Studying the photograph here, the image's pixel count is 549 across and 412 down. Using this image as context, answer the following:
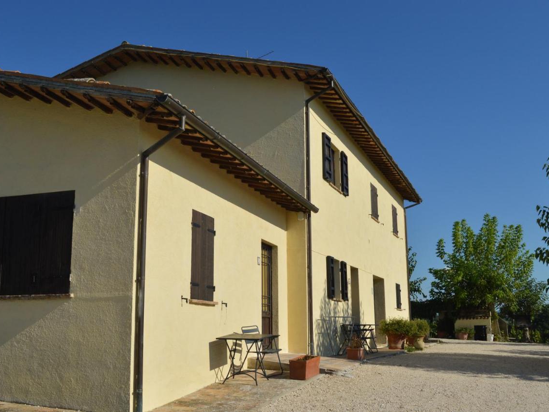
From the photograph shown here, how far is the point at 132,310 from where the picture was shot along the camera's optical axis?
19.4 feet

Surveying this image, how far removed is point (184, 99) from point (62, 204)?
600cm

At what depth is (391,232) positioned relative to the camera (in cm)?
1843

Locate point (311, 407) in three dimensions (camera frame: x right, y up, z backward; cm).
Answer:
(43, -233, -648)

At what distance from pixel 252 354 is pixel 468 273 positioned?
2010 centimetres

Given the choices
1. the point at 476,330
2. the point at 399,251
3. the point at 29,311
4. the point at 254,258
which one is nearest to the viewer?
the point at 29,311

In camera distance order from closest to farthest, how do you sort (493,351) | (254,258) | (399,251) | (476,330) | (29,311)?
1. (29,311)
2. (254,258)
3. (493,351)
4. (399,251)
5. (476,330)

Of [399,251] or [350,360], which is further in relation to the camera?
[399,251]

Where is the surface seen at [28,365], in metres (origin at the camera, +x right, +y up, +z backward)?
(-2.68, -1.74, -6.15)

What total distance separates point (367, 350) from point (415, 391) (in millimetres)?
6013

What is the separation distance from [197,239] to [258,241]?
230 cm

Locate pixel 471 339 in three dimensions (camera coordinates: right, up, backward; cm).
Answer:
(860, -582, -2432)

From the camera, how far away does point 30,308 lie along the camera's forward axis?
631 cm

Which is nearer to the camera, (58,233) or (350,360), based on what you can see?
(58,233)

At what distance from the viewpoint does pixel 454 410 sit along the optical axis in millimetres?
6469

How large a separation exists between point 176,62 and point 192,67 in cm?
34

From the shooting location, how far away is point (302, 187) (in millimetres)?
10962

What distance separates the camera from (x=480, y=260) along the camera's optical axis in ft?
90.3

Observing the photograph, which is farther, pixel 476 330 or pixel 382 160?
pixel 476 330

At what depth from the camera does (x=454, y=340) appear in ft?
73.0

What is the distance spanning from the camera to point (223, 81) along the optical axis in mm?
11851

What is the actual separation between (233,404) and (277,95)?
683 centimetres

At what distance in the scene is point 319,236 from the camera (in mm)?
11520
